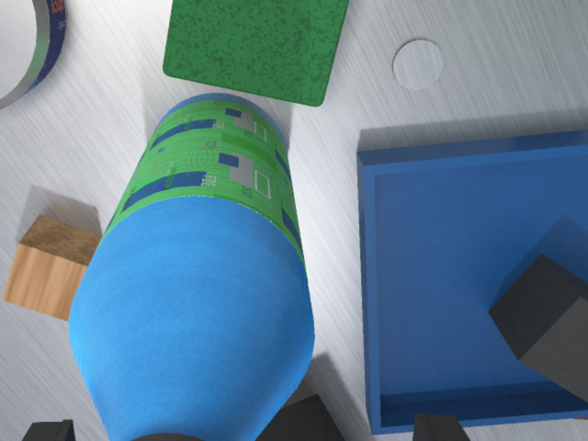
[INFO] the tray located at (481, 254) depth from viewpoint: 13.9 in
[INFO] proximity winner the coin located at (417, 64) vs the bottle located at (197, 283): The bottle
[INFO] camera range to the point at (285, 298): 6.8 in
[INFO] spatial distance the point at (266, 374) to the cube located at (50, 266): 7.3 in
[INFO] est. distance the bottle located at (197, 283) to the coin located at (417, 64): 7.6 in
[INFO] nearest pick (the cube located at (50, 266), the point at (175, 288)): The point at (175, 288)
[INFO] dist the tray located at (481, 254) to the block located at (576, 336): 2.4 in
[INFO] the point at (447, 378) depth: 15.2 in
